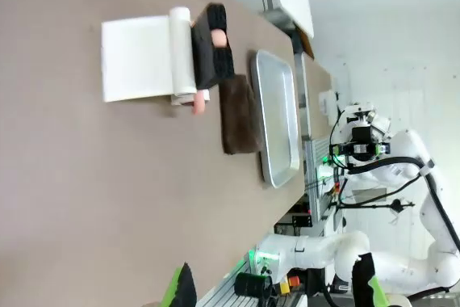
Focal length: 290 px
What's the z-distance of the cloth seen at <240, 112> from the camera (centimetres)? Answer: Approximately 59.1 centimetres.
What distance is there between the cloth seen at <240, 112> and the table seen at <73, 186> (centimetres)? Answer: Approximately 38.6 centimetres.
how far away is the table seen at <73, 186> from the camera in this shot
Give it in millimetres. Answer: Approximately 274 millimetres.
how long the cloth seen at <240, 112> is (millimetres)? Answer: Approximately 164 millimetres.
